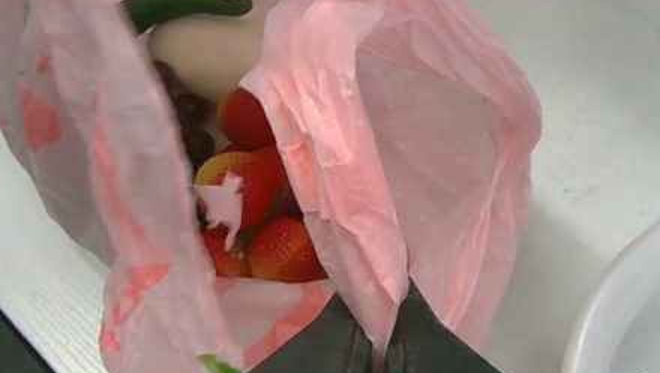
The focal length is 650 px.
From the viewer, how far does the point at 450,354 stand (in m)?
0.09

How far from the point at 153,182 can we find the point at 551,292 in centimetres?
27.4

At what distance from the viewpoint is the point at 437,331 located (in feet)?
0.33

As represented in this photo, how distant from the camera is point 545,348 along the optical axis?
36.9 cm

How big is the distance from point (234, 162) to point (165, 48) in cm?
10.8

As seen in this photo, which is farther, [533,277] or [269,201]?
[533,277]

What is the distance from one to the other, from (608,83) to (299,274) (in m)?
0.26

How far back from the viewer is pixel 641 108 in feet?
1.38

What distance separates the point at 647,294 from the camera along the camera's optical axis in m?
0.23

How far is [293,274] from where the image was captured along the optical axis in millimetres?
323

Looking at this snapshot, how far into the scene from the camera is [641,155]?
40.8cm

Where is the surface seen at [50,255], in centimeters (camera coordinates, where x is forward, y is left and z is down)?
(41.1, 16.9, 4.2)

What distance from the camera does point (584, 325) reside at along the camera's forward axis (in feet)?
0.75

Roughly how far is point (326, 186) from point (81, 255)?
0.33m

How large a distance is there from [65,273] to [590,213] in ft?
1.07

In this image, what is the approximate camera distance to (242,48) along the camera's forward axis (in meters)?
0.38

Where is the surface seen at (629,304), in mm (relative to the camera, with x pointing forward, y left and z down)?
(230, -111, 44)

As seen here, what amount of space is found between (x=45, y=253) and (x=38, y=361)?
0.06 m

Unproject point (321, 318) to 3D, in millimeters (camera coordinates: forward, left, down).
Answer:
(108, 1, 22)

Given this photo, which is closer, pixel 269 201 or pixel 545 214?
pixel 269 201
